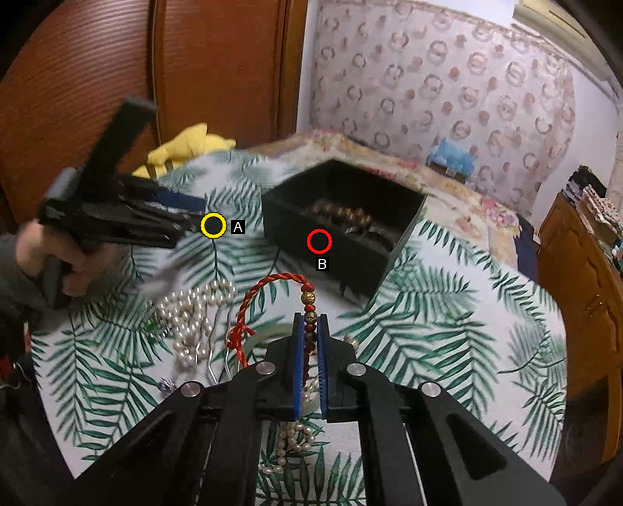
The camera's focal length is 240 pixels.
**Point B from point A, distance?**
0.105m

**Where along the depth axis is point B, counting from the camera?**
0.201m

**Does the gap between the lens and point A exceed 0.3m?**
no

